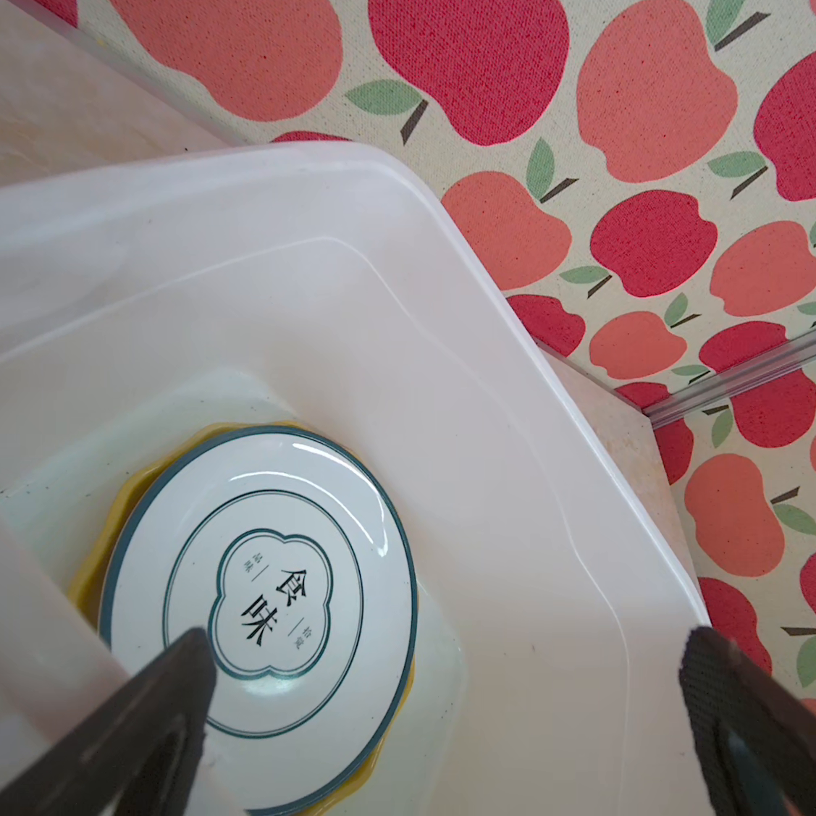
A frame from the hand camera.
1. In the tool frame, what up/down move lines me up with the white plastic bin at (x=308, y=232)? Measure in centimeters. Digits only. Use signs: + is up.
3.8
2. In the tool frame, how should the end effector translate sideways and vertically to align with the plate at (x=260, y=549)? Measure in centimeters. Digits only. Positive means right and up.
[-10.6, -11.6]
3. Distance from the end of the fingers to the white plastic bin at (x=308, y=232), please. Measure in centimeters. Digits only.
19.5
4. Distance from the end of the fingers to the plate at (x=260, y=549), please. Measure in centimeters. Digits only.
20.9
